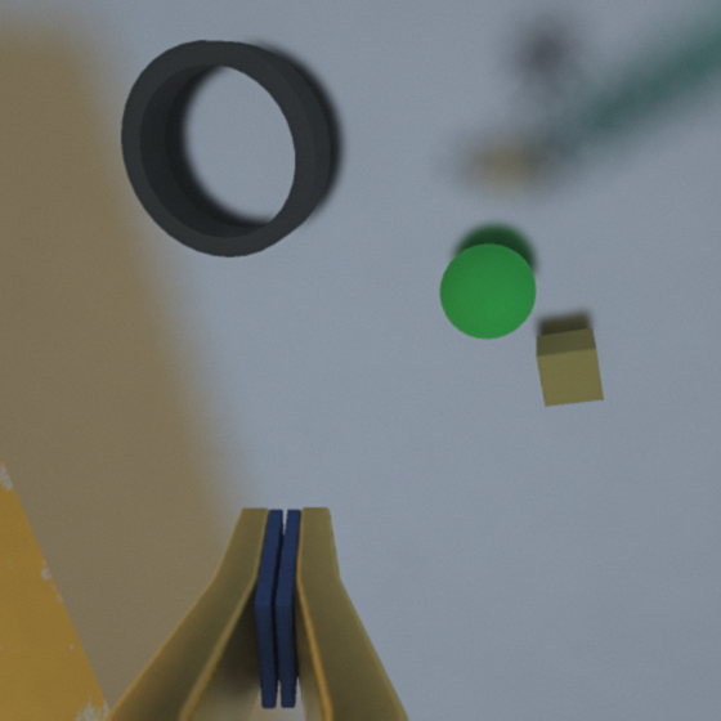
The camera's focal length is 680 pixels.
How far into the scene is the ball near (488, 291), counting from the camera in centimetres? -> Roughly 28.5 cm
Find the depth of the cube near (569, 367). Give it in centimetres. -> Roughly 30.6 cm
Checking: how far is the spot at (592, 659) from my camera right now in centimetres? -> Roughly 40.1 cm
